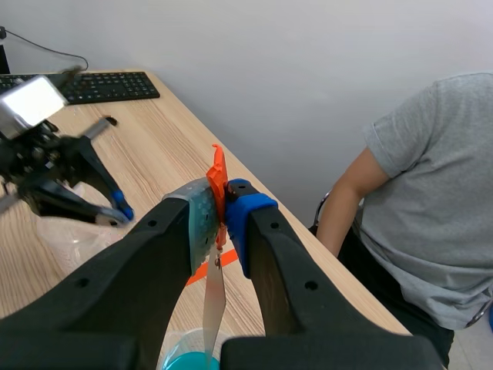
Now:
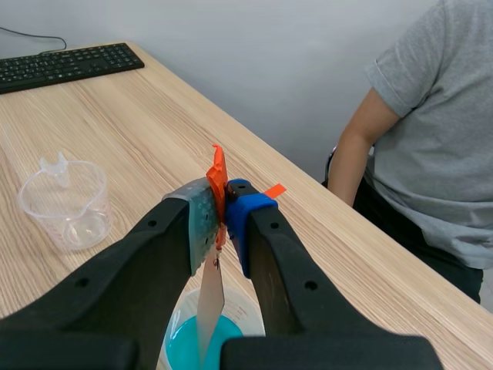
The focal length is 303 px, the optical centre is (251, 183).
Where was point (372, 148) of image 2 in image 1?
[362, 199]
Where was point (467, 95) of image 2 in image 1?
[451, 168]
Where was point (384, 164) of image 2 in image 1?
[371, 218]
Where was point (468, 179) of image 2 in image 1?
[446, 244]
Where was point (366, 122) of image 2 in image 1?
[359, 178]
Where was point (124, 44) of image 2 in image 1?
[143, 73]
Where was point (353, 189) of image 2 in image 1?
[340, 238]
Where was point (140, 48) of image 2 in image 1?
[157, 78]
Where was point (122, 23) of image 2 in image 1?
[144, 53]
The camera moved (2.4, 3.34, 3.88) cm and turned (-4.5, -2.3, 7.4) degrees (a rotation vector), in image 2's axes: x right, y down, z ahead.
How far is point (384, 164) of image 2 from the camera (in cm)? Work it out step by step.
Match in image 1: (371, 218)
Lens distortion: small
With the camera's turn undone = (371, 218) rotated by (4.5, 2.3, -7.4) degrees = (387, 178)
Parallax in y = 178 − 164 = 14 px
Pixels from centre = 178 − 183 = -5 px
Depth = (focal length × move down − pixels from centre × move ahead) ÷ parallax = (303 × 3.34 − (-5) × 3.88) ÷ 14 = (1012.02 − (-19.4)) ÷ 14 = 1031.42 ÷ 14 = 73.7 cm
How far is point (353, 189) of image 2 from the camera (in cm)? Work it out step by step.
Match in image 1: (340, 238)
Lens distortion: small
With the camera's turn undone = (340, 238) rotated by (4.5, 2.3, -7.4) degrees = (357, 202)
Parallax in y = 202 − 189 = 13 px
Pixels from centre = 202 − 183 = 19 px
Depth = (focal length × move down − pixels from centre × move ahead) ÷ parallax = (303 × 3.34 − 19 × 3.88) ÷ 13 = (1012.02 − 73.72) ÷ 13 = 938.3 ÷ 13 = 72.2 cm
